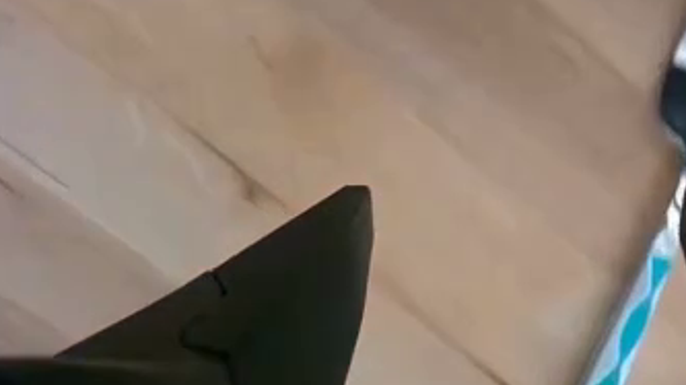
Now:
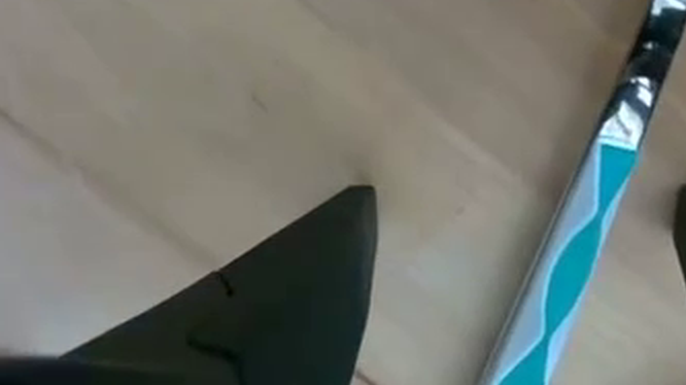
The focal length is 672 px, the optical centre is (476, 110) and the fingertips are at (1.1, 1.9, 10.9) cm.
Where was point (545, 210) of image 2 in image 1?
[620, 289]
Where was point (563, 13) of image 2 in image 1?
[629, 179]
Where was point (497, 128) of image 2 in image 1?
[589, 238]
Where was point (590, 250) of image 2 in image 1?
[645, 312]
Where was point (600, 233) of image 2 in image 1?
[652, 303]
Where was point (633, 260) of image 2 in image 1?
[674, 320]
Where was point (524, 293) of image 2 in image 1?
[606, 337]
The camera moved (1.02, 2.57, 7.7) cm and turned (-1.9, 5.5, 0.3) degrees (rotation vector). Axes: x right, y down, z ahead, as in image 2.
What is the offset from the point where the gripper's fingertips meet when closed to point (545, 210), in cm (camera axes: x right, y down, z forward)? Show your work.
In image 1: (620, 289)
Lens distortion: small
Corrected for the turn = (620, 289) rotated by (1.9, -5.5, -0.3) degrees = (554, 262)
Parallax in y = 262 - 210 = 52 px
Pixels from centre = 262 - 110 = 152 px
Depth = (focal length · move down - pixels from centre · move ahead) / parallax = (672 · 2.57 - 152 · 7.7) / 52 = (1727.04 - 1170.4) / 52 = 556.64 / 52 = 10.7 cm
Right of the camera = (x - centre x) · depth / focal length = (545 - 476) · 10.7 / 672 = 1.1 cm
Down from the camera = (y - centre y) · depth / focal length = (210 - 110) · 10.7 / 672 = 1.6 cm
Offset = (right, down, depth) - fingertips = (1.1, 1.6, 10.7) - (1.1, 1.9, 10.9) = (0.0, -0.3, -0.2) cm
Is that point where the fingertips would close? yes
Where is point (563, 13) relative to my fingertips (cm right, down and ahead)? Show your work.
In image 1: (629, 179)
Lens distortion: small
Corrected for the turn = (629, 179) rotated by (1.9, -5.5, -0.3) degrees = (562, 155)
Parallax in y = 155 - 13 = 142 px
Pixels from centre = 155 - 110 = 45 px
Depth = (focal length · move down - pixels from centre · move ahead) / parallax = (672 · 2.57 - 45 · 7.7) / 142 = (1727.04 - 346.5) / 142 = 1380.54 / 142 = 9.7 cm
Right of the camera = (x - centre x) · depth / focal length = (563 - 476) · 9.7 / 672 = 1.3 cm
Down from the camera = (y - centre y) · depth / focal length = (13 - 110) · 9.7 / 672 = -1.4 cm
Offset = (right, down, depth) - fingertips = (1.3, -1.4, 9.7) - (1.1, 1.9, 10.9) = (0.2, -3.3, -1.2) cm
Is that point where the fingertips would close? no
